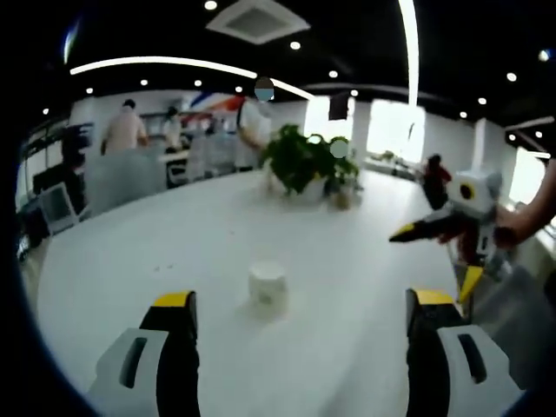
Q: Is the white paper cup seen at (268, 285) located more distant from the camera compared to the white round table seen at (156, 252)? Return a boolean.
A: false
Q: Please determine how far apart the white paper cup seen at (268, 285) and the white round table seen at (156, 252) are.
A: ~12.9 inches
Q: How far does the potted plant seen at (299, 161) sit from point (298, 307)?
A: They're about 18.6 inches apart.
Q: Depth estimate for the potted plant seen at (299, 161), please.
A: The potted plant seen at (299, 161) sits about 24.2 inches away.
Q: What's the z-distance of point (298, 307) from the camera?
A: Looks like 11.0 inches.
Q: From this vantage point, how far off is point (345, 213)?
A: Close to 26.7 inches.
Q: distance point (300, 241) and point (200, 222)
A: The distance is about 12.2 inches.
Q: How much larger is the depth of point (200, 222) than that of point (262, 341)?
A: 11.8 inches, approximately.
